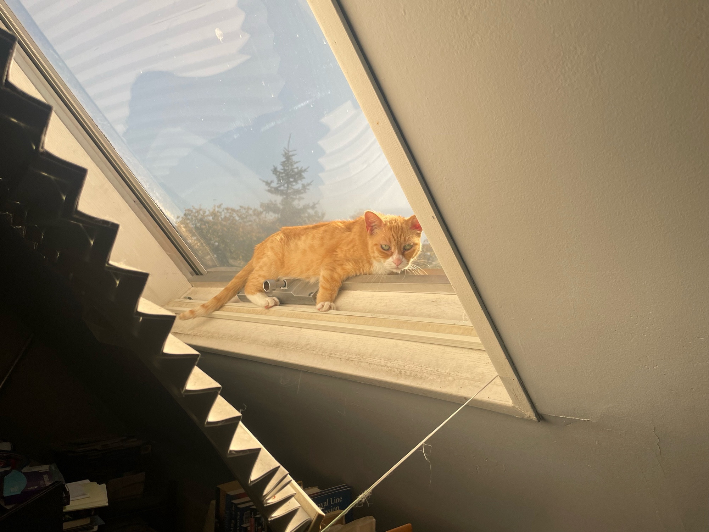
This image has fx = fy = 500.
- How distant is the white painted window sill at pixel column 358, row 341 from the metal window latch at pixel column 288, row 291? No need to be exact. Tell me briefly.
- They're about 31 centimeters apart.
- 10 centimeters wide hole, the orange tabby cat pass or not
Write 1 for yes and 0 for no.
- 0
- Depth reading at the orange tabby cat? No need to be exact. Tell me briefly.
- Depth: 110 centimeters.
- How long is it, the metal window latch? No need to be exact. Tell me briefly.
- It measures roughly 18 centimeters.
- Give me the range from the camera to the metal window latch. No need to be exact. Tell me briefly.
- 117 centimeters.
